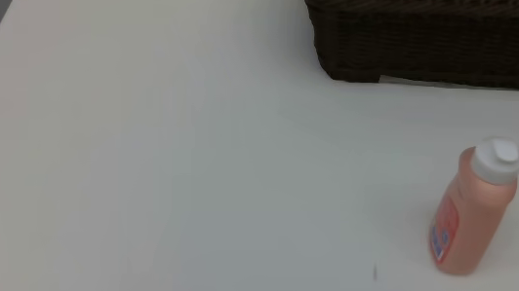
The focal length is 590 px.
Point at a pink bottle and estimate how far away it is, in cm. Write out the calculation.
Position in the image: (473, 217)
Edge pixels: (445, 192), (503, 217)
Span in the image = sqrt((503 - 445)^2 + (217 - 192)^2) = 63 px
True span ≈ 3.9 cm
Distance = focal length * true span / span in the image = 590 * 3.9 / 63 = 36.5 cm
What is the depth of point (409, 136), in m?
0.49
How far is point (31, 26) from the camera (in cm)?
56.7
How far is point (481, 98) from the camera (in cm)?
52.3
